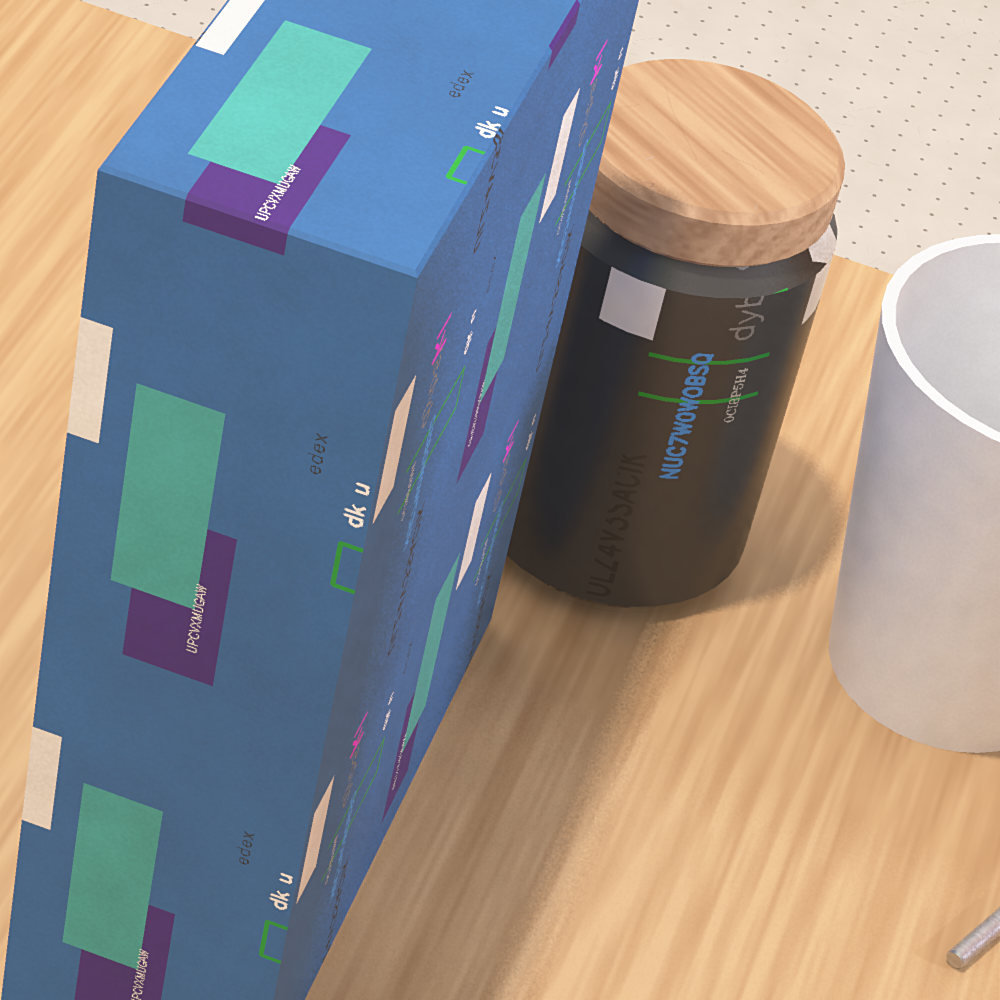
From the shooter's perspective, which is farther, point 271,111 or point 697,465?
point 697,465

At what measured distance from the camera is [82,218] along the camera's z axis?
0.865 m

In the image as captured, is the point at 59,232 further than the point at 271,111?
Yes

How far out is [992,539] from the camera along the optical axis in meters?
0.717

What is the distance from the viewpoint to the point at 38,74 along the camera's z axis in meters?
0.910

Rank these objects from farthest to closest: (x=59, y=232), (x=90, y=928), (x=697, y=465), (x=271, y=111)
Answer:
(x=59, y=232) → (x=697, y=465) → (x=90, y=928) → (x=271, y=111)

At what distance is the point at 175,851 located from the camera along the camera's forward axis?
2.023 feet

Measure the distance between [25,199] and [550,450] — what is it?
187 millimetres

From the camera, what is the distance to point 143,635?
58.5 centimetres

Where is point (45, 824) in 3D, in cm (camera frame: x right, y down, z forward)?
(-8.6, 6.2, 62.3)

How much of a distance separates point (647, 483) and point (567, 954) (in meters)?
0.115

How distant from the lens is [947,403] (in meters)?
0.704

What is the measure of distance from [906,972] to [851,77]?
1648 millimetres

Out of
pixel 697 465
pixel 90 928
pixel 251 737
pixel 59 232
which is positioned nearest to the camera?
pixel 251 737

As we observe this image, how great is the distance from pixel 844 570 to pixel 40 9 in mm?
311

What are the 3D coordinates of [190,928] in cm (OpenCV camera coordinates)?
(-5.9, 8.2, 62.8)

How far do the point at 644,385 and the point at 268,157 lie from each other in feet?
0.704

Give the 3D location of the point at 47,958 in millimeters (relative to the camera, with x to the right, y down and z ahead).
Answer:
(-89, 90, 647)

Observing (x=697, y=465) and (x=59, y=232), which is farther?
(x=59, y=232)

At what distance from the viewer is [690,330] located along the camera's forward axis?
724 mm

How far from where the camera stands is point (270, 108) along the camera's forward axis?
0.545 m

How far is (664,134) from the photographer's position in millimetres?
727

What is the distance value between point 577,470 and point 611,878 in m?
0.097
